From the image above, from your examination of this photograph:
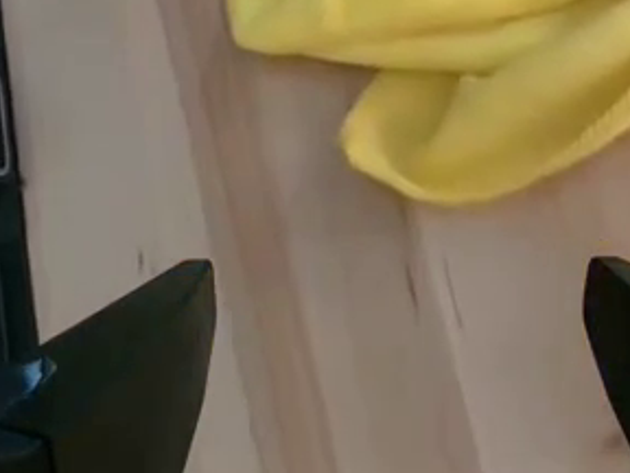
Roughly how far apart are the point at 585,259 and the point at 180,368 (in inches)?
6.79

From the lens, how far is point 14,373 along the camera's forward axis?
2.86 inches

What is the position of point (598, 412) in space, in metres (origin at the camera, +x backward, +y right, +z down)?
(-0.222, 0.088, 0.055)

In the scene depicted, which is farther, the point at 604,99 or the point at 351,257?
the point at 351,257

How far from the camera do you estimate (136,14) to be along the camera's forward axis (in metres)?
0.277

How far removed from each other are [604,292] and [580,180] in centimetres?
14.2

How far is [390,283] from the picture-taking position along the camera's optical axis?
9.52 inches

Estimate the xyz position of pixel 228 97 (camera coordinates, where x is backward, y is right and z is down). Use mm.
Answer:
(-264, -32, -52)

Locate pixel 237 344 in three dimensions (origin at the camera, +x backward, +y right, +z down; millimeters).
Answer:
(-251, -26, 37)

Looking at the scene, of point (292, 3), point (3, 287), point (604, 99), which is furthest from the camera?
point (3, 287)

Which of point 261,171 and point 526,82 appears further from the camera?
point 261,171

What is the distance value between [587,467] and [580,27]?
13.4cm

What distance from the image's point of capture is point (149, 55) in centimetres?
27.3

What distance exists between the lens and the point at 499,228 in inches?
9.29

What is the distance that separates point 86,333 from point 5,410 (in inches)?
0.68

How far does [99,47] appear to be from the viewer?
279mm

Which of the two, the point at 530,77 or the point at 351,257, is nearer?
the point at 530,77

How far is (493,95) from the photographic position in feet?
0.699

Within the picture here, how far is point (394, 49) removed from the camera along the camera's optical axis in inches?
9.13

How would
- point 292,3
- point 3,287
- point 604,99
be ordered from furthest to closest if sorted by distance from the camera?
1. point 3,287
2. point 292,3
3. point 604,99

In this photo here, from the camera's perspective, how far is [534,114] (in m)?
0.207

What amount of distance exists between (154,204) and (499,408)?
14.0 centimetres

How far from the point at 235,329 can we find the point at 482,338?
0.084m
